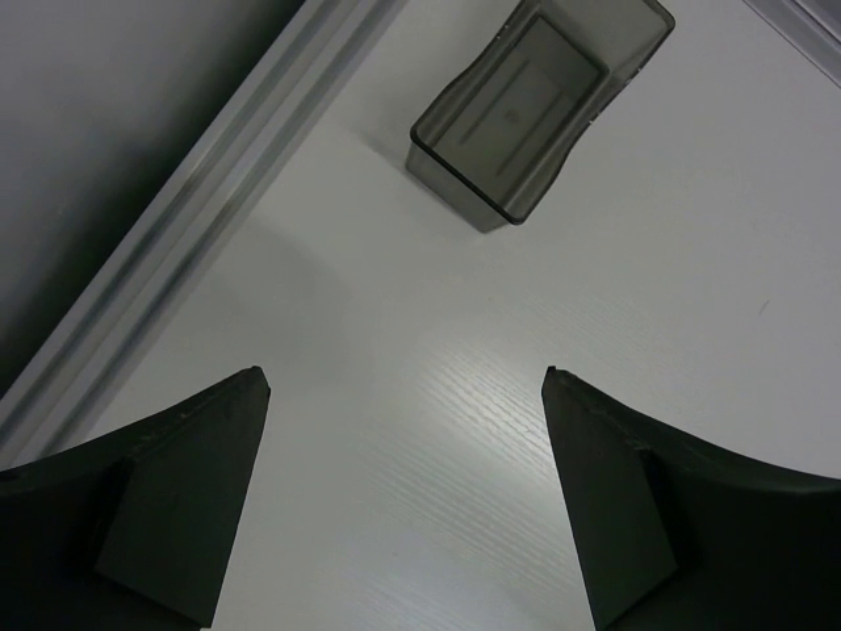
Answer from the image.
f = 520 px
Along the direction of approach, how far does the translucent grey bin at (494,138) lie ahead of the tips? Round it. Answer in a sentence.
The translucent grey bin at (494,138) lies ahead of the gripper tips, along the gripper axis, by 23 cm.
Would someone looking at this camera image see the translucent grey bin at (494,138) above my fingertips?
Yes.
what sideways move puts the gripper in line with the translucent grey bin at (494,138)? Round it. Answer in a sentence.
I need to move sideways to line up with the translucent grey bin at (494,138), and the move is 6 cm to the right.
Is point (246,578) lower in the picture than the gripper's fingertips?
Yes.
